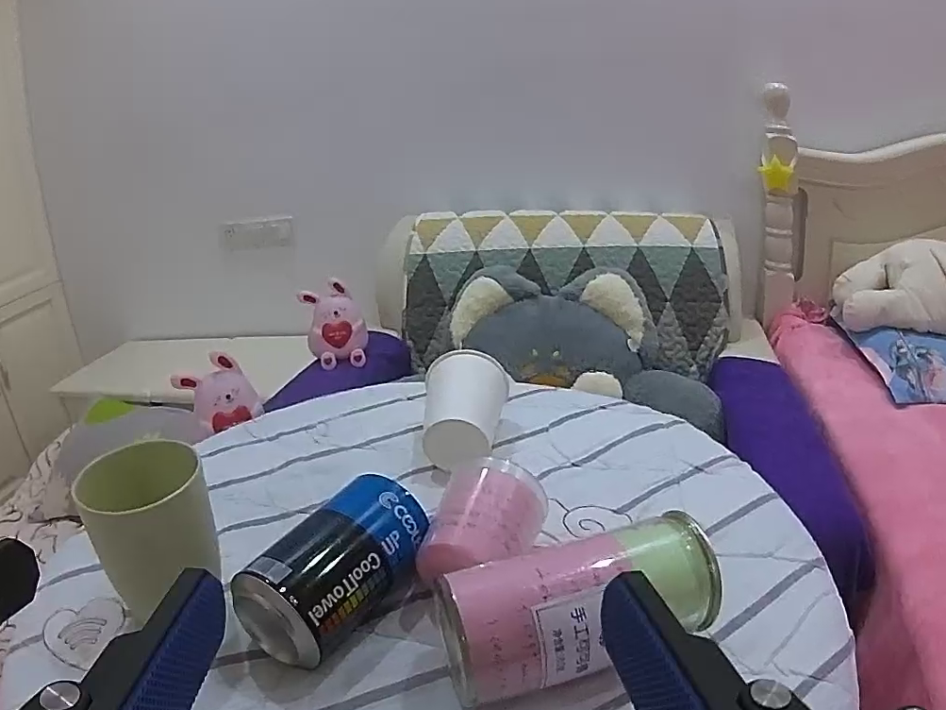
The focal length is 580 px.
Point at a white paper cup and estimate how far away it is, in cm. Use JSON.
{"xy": [463, 406], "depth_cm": 44.1}
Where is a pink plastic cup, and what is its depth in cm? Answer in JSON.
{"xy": [485, 520], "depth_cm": 31.1}
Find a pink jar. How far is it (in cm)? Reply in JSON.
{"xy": [569, 608], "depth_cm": 23.7}
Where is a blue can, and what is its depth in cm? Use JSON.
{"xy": [336, 582], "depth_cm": 28.6}
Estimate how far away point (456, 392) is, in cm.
45.3
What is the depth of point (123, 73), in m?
1.362
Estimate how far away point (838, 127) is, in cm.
86.0
